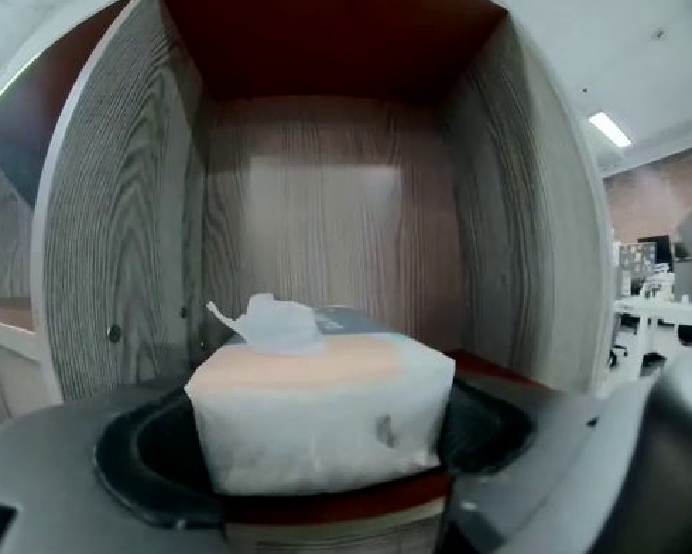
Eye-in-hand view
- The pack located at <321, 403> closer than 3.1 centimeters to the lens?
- No
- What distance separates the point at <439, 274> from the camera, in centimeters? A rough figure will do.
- Approx. 19 centimeters
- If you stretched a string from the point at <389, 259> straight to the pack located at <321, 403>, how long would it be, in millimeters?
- Approx. 138 millimeters
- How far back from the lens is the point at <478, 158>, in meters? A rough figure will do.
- Approx. 0.15 meters
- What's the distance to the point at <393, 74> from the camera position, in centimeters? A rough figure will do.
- Approx. 15 centimeters
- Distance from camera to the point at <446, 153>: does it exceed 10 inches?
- No
